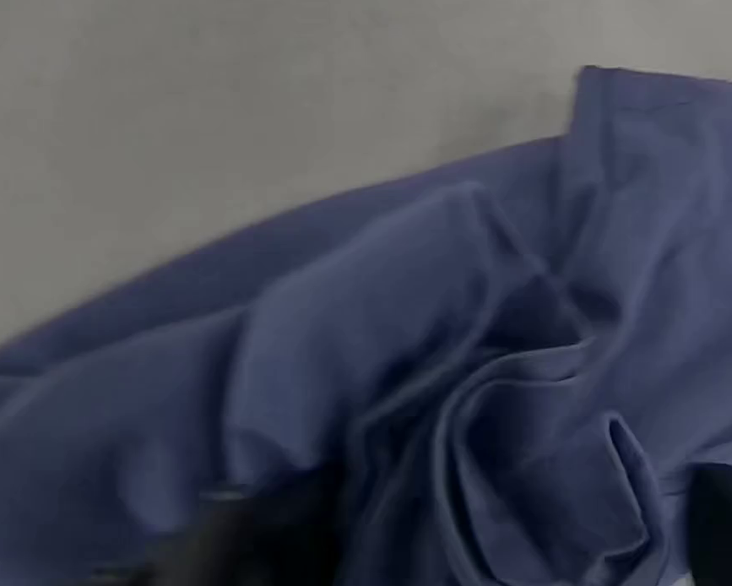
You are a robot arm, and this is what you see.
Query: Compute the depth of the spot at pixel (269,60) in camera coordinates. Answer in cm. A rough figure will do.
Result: approx. 18 cm
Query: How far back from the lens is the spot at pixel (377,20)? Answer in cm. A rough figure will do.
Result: approx. 19 cm
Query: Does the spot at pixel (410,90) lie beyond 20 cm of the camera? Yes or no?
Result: no
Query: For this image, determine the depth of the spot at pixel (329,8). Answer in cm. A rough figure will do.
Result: approx. 19 cm
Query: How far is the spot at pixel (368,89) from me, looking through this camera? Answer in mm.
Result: approx. 173 mm
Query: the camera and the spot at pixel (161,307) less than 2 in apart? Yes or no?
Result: no
